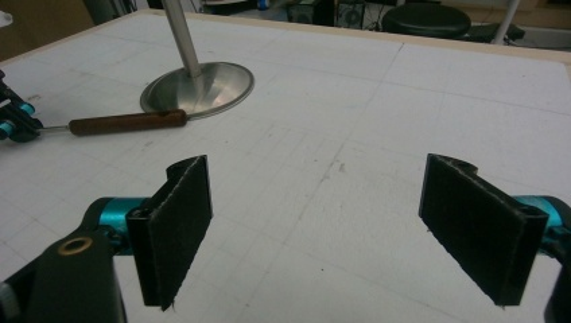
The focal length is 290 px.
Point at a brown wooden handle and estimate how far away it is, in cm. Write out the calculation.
Pixel: (139, 121)
Endpoints: (69, 128), (185, 117)
Span in pixels = sqrt((185 - 69)^2 + (128 - 117)^2) = 117 px
Actual span: about 12.8 cm
Distance from the camera = focal length * actual span / span in pixels = 290 * 12.8 / 117 = 31.7 cm
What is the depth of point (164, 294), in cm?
6.8
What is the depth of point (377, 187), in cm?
23.8
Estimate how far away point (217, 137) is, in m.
0.303
